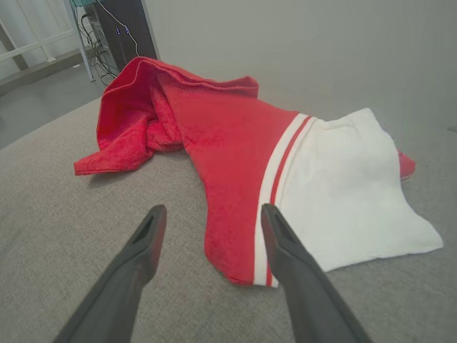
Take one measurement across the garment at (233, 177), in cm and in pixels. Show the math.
Real size ≈ 33.7 cm
Edges: (97, 140), (436, 233)
Size in pixels = sqrt((436 - 97)^2 + (233 - 140)^2) = 352 px
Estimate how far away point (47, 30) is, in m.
1.66
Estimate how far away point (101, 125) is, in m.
0.28
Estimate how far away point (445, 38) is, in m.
0.39
